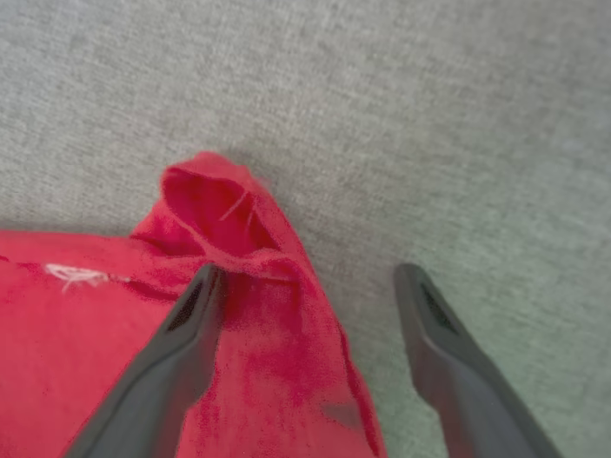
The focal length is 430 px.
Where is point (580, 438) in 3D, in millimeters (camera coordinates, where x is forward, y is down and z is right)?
(104, 54, 70)

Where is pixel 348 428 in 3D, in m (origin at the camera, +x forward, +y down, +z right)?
(0.112, 0.054, 0.011)

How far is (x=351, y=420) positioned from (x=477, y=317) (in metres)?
0.043

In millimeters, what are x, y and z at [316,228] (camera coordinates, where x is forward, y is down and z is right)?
(109, 0, 3)

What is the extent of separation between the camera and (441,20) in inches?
3.96

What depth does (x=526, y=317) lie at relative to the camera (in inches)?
4.05

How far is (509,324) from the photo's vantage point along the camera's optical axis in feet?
0.340

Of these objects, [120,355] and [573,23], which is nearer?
[573,23]

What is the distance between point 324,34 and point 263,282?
0.064 meters

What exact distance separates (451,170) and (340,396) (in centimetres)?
6.5

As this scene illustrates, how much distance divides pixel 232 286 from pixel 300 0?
0.241 ft

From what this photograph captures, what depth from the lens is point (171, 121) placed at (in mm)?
113

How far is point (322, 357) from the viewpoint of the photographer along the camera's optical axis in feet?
0.359

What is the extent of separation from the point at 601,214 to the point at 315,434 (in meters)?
0.091

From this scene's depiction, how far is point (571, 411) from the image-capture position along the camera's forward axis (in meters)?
0.104

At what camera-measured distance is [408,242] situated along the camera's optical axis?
0.346 ft

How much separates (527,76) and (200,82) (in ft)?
0.259

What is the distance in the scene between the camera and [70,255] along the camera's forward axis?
0.383 ft

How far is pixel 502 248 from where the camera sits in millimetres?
102
